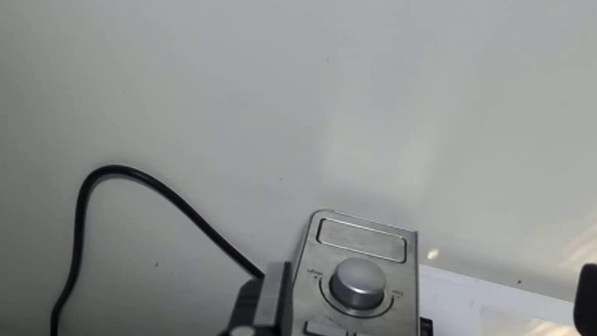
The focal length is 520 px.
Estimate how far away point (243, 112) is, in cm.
35.1
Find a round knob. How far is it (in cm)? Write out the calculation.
Position in the image: (358, 283)
Endpoints: (333, 275), (383, 292)
Apparent size = sqrt((383 - 333)**2 + (292 - 275)**2) = 53 px
Actual size ~ 3.1 cm
Depth = focal length * actual size / apparent size = 520 * 3.1 / 53 = 30.4 cm
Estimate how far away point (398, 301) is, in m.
0.311
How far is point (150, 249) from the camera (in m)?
0.435
